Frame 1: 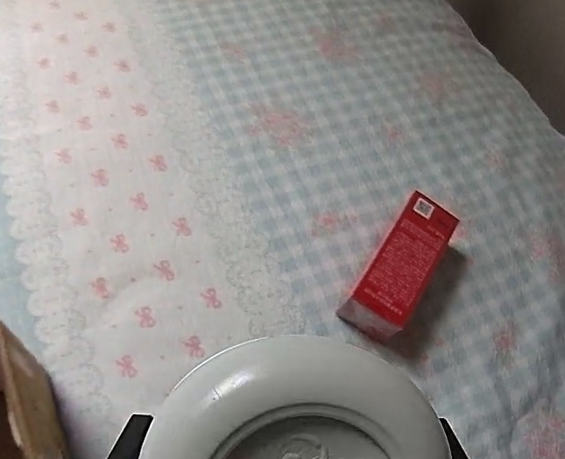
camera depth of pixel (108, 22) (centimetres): 49.6
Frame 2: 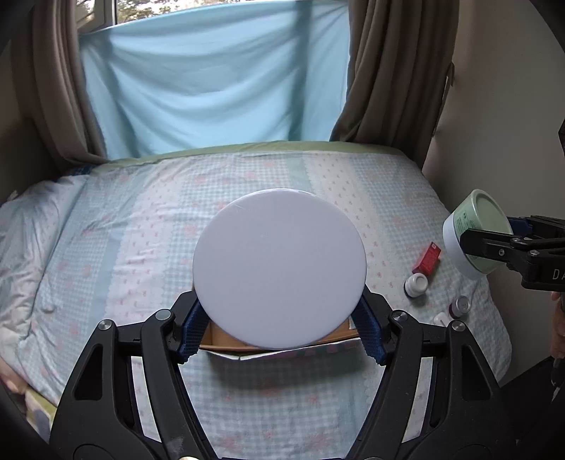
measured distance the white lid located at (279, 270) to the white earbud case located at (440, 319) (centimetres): 53.6
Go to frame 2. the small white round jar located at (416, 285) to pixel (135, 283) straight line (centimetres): 68.4
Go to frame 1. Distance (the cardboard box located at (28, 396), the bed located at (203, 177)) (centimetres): 22.1
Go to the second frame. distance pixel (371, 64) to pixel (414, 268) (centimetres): 70.1
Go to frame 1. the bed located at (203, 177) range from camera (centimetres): 41.8
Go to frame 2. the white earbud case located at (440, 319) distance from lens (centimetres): 38.0
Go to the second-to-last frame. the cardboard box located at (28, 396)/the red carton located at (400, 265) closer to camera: cardboard box
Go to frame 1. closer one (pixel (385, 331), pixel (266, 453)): pixel (266, 453)
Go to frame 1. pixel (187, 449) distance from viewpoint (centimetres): 7.3
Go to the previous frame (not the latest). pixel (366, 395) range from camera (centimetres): 7.8
